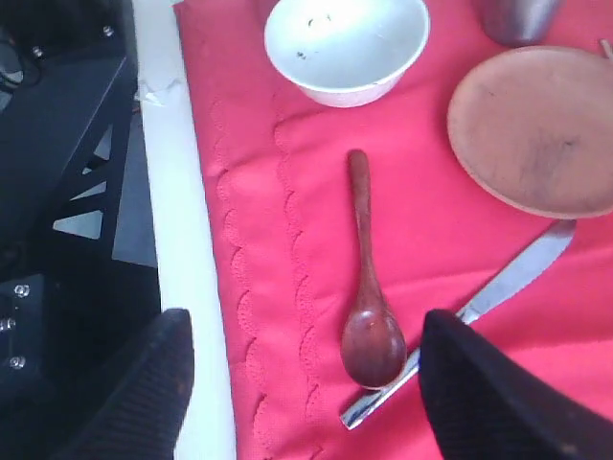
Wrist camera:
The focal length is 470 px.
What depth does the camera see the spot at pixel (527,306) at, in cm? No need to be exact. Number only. 31
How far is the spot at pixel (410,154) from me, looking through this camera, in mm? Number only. 372
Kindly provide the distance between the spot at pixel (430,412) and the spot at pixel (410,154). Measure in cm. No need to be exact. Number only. 28
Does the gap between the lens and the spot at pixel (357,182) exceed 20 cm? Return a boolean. True
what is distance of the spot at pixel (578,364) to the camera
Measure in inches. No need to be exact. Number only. 11
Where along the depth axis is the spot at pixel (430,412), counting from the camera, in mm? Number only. 111
